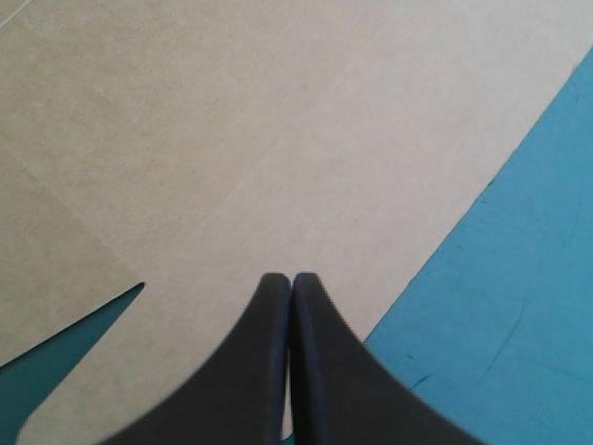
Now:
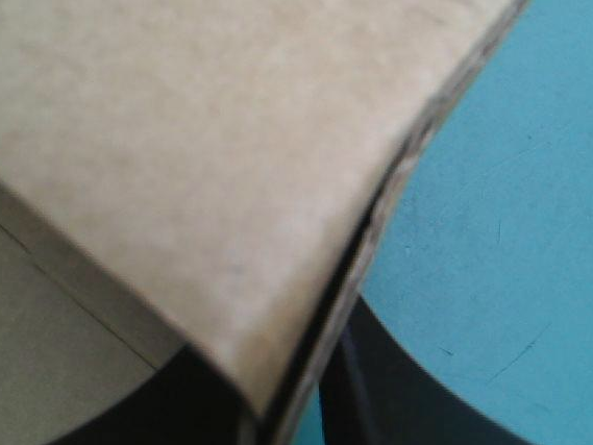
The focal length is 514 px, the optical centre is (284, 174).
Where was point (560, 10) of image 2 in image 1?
out of view
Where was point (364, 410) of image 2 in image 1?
on the gripper
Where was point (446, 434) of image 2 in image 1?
on the gripper
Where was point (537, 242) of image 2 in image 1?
out of view
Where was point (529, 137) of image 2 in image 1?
out of view
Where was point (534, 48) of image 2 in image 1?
out of view
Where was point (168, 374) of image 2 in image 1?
on the gripper
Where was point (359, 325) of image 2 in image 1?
on the gripper
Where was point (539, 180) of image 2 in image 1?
out of view
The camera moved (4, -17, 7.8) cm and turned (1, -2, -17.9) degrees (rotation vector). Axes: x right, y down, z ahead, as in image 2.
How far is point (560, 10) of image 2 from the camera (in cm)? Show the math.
In image 1: out of view, so can't triangulate
Estimated depth: about 30.4 cm
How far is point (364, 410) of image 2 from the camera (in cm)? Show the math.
In image 1: it moves with the camera, so can't triangulate
Estimated depth: about 6.8 cm
